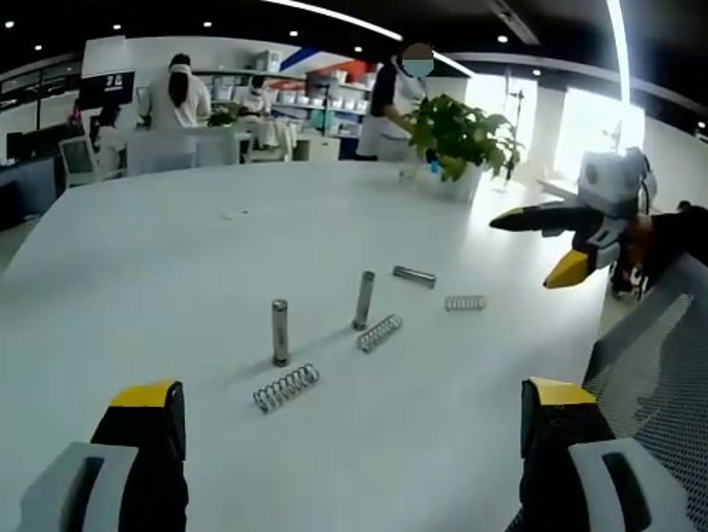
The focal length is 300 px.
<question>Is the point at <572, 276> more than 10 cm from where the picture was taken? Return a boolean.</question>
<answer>true</answer>
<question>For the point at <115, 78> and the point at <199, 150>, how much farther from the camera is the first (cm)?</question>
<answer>114.1 cm</answer>
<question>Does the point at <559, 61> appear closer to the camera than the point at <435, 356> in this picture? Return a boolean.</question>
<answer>false</answer>
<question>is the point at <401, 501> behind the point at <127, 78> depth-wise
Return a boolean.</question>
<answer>false</answer>
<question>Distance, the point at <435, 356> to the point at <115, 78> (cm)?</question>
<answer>404.8 cm</answer>
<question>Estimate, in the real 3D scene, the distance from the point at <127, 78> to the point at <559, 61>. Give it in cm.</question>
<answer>545.6 cm</answer>
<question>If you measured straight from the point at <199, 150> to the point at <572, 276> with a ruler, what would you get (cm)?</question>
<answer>118.8 cm</answer>
